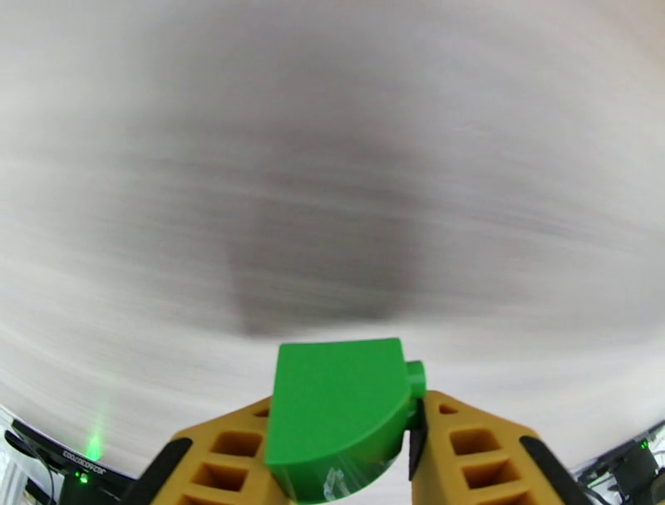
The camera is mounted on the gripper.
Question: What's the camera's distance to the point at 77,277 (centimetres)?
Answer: 9.2 cm

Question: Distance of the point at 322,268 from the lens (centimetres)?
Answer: 9.9 cm

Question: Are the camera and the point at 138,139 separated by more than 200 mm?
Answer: no

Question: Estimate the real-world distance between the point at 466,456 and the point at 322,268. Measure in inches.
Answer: 2.5 in

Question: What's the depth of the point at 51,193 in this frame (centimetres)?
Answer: 7.9 cm

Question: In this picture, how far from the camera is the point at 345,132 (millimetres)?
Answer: 82 mm

